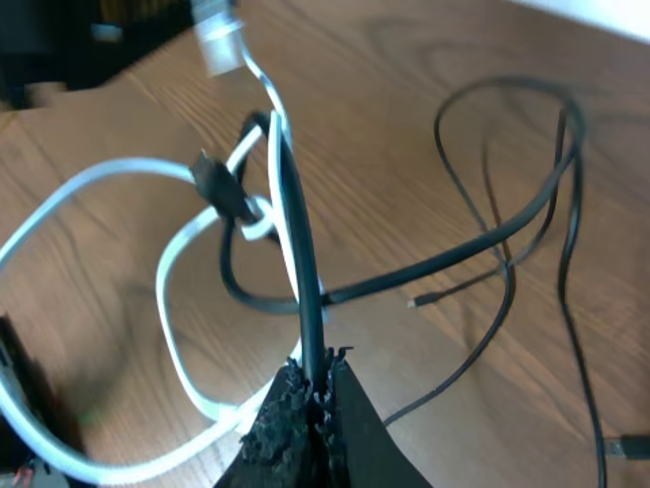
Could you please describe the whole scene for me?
Several black and white cables lie looped and tangled over a brown wood-grain surface. Dark gripper fingers with rough, worn tips reach in from the bottom edge, close to a black cable. Other dark objects are partly visible at the left side.
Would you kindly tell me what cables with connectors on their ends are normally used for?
They are normally used to carry power or data between devices.
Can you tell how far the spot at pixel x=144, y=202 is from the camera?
23.4 inches
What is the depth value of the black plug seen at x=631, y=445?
13.5 inches
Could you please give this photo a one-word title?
Cables
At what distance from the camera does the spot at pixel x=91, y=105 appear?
28.1 inches
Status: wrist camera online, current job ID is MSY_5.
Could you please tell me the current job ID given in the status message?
The current job ID is MSY_5.
